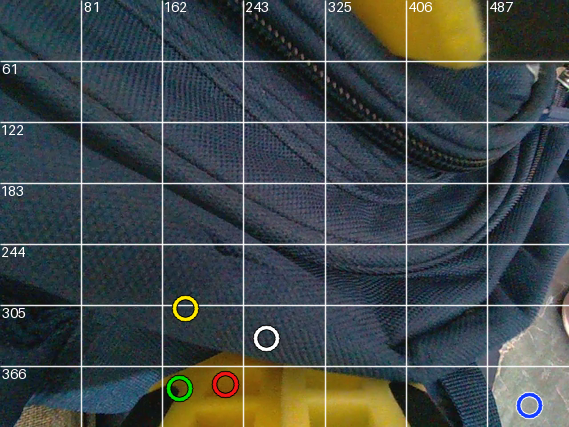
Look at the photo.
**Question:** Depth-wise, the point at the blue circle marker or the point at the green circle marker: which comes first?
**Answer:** point at the green circle marker

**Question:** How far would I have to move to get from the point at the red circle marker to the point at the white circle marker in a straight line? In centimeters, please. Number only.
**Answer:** 1.6

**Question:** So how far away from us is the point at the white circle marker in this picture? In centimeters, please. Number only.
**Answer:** 6.2

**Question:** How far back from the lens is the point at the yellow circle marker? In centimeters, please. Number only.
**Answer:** 6.1

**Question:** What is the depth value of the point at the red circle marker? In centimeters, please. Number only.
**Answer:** 6.9

